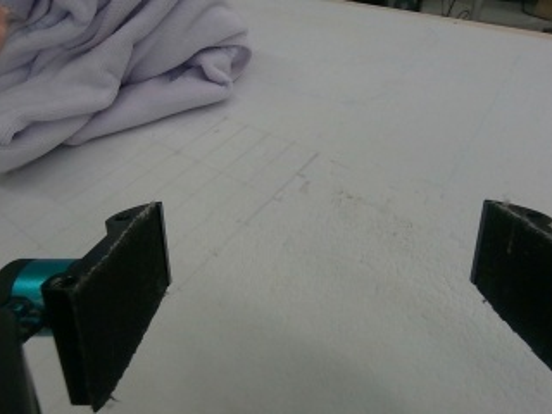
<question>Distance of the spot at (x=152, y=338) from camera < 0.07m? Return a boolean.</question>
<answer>False</answer>
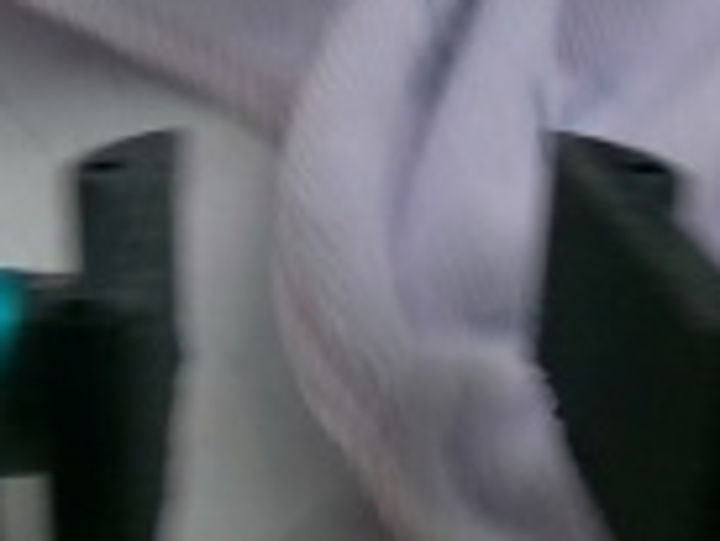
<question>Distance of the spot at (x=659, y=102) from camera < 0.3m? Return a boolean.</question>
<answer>True</answer>
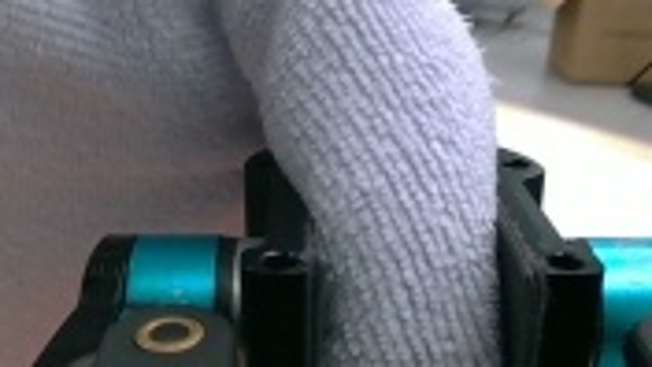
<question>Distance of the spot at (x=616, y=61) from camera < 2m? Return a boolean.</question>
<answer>False</answer>
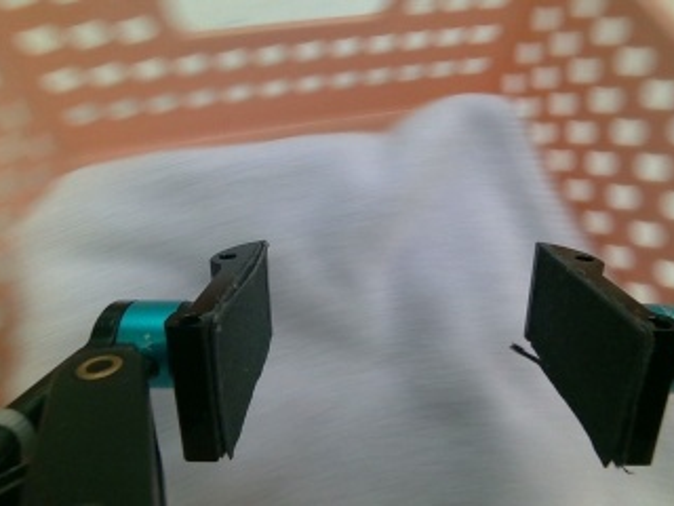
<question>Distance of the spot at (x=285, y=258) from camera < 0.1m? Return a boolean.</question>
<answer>False</answer>
